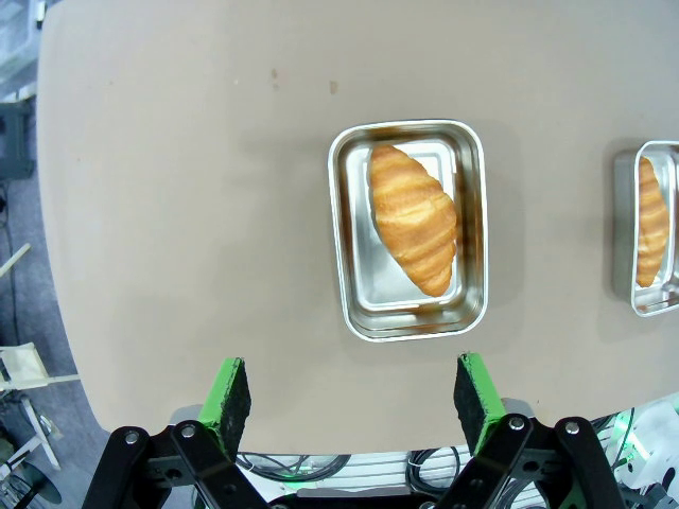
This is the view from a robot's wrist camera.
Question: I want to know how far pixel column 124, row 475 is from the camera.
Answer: Somewhere near 7.5 cm.

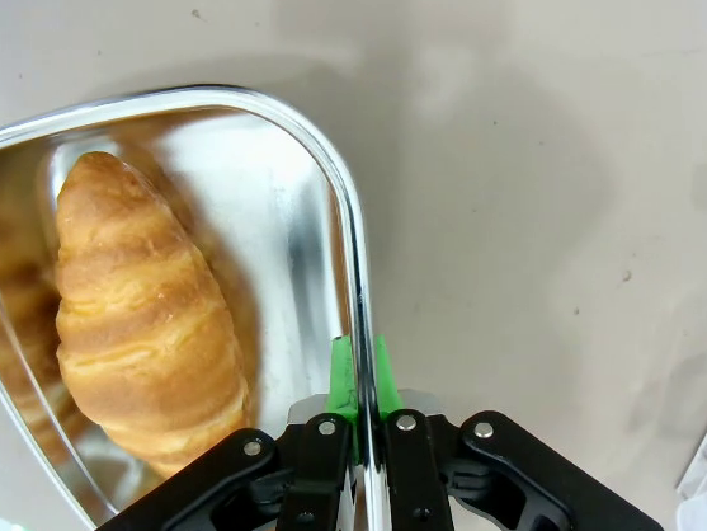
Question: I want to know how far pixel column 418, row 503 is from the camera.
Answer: Somewhere near 7.9 cm.

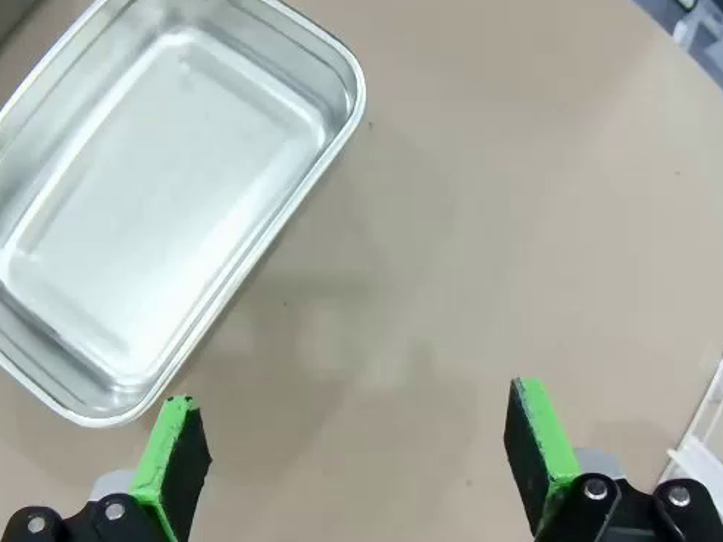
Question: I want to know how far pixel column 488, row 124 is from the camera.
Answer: Somewhere near 27.4 cm.

